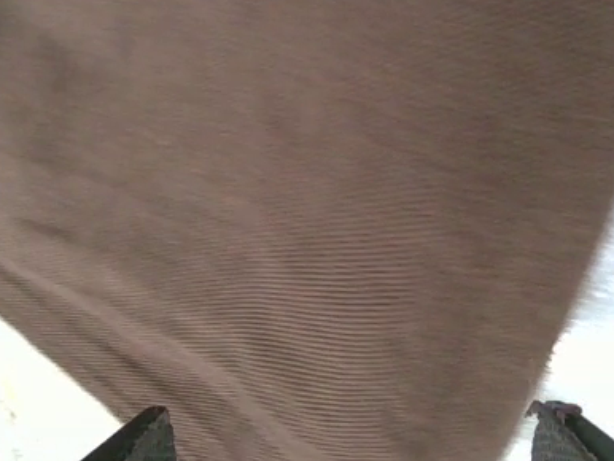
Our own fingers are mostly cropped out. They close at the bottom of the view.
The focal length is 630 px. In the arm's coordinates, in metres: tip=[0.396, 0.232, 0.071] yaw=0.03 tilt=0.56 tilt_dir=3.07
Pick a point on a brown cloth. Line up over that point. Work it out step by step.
Brown cloth: at (263, 112)
Spot straight below the gripper: (448, 327)
Error right in the image ≈ -0.051 m
Error up in the image ≈ 0.036 m
Image right, in the arm's axes = (cos(yaw), sin(yaw)) = (cos(0.03), sin(0.03)) = (1.000, 0.030)
Image up, in the arm's axes = (-sin(yaw), cos(yaw)) = (-0.030, 1.000)
Move = error right × image right + error up × image up = -0.051 × (1.000, 0.030) + 0.036 × (-0.030, 1.000) = (-0.052, 0.034) m
Target = tip + move = (0.396, 0.232) + (-0.052, 0.034) = (0.344, 0.266) m
Distance to move = √((-0.052)² + 0.034²) = 0.062 m
Lined up to begin with (within 0.02 m)? 0.062 ≥ 0.02, so no
